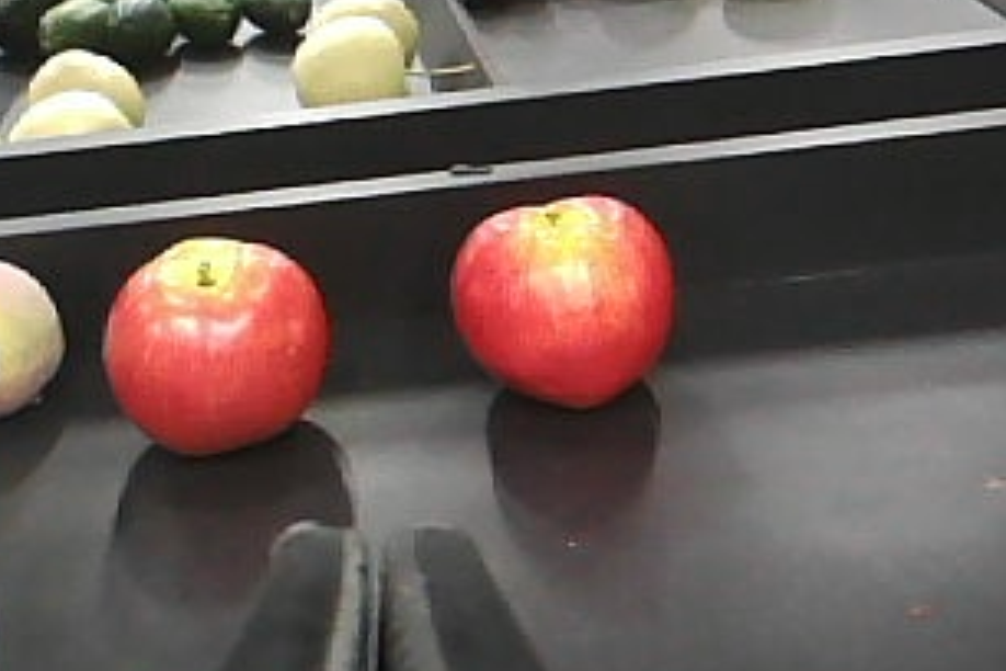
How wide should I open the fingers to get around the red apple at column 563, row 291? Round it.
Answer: Maybe 10cm.
